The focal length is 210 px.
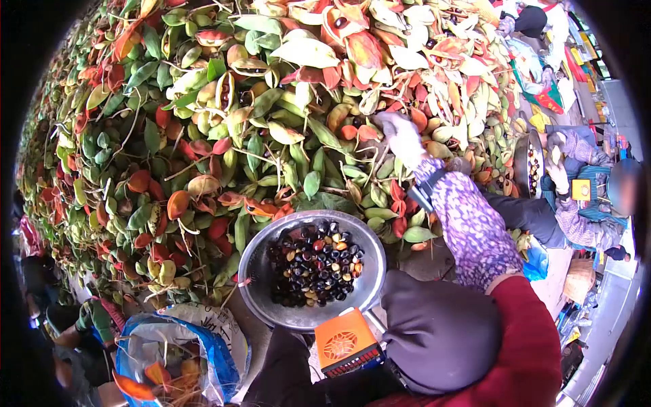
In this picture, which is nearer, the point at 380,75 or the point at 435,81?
the point at 380,75

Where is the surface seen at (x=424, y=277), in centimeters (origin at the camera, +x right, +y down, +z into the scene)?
(33.0, 22.5, 66.2)

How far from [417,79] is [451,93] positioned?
0.316 feet

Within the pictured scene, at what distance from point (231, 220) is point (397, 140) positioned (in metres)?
0.435

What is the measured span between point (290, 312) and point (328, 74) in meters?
0.576

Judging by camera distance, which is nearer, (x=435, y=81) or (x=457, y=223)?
(x=457, y=223)

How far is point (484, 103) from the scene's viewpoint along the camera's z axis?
401mm

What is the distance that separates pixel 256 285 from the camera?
47.5 cm

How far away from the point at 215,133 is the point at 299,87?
19.6cm

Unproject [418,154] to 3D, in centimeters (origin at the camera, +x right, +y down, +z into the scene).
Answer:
(17.7, -12.1, 39.0)

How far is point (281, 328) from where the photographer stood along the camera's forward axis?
1.546 ft

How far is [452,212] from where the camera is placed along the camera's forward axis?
1.084ft

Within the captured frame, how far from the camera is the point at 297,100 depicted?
0.371m

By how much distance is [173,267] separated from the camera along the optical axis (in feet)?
1.246

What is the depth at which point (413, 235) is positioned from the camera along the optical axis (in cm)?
51.9

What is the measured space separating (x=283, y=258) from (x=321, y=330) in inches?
9.79

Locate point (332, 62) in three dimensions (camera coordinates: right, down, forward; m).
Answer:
(0.002, -0.254, 0.283)

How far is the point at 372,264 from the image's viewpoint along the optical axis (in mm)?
513

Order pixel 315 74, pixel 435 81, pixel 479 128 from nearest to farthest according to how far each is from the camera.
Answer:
pixel 315 74
pixel 435 81
pixel 479 128

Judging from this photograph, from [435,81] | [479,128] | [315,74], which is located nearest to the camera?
[315,74]

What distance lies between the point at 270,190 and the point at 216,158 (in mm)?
158

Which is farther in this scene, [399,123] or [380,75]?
[399,123]

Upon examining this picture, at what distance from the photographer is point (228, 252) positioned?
51.5cm
